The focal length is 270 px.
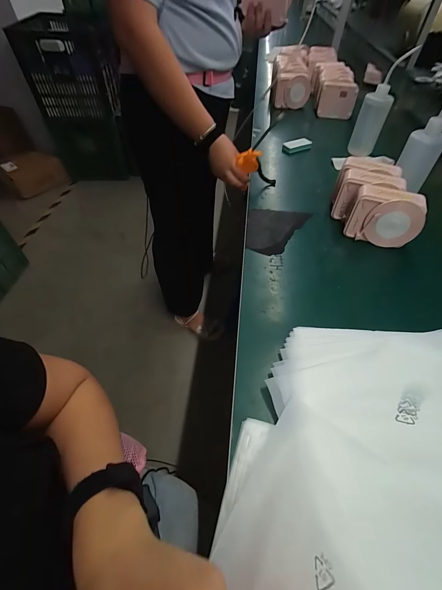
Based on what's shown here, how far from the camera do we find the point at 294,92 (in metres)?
1.068

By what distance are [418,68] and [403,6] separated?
2.106ft

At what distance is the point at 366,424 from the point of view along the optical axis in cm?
31.3

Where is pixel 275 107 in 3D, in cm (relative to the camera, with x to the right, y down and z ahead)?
(22.3, -73.8, 113.3)

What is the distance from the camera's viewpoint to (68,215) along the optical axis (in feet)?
6.133

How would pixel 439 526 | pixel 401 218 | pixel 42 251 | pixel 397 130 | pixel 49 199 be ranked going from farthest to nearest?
pixel 49 199 > pixel 42 251 > pixel 397 130 > pixel 401 218 > pixel 439 526

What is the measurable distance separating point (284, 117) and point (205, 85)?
46.9 cm

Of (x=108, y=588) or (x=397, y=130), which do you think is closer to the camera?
(x=108, y=588)

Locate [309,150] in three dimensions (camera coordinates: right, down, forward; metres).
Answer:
(0.278, -0.441, 0.862)

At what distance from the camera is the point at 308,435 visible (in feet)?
0.982

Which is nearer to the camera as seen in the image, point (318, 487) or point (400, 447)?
point (318, 487)

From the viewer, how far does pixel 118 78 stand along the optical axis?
1.713 meters

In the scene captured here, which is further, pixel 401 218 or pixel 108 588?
pixel 401 218

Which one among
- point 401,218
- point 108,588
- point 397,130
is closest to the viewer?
point 108,588

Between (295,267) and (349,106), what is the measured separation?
850 millimetres

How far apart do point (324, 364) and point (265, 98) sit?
1132 millimetres

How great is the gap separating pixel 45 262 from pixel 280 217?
1520 mm

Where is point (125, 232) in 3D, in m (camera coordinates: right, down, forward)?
(-0.605, -0.383, 1.782)

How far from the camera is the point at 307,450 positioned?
0.942 feet

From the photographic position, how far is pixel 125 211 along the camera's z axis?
1856mm

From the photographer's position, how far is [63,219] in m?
1.846

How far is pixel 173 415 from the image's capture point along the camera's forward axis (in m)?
1.006

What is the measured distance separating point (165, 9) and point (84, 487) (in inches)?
33.84
